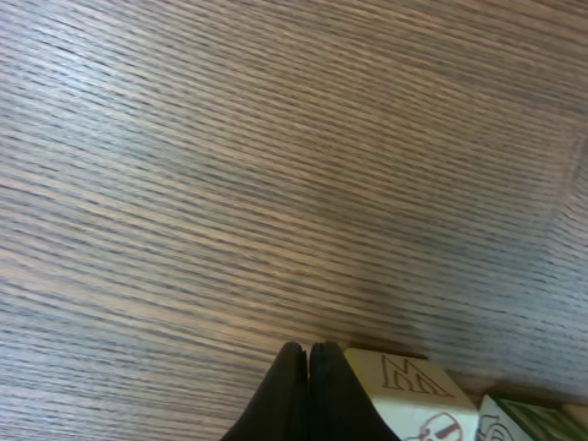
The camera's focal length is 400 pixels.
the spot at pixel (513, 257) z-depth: 128 mm
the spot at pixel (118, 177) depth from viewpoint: 117 mm
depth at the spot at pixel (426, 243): 125 mm
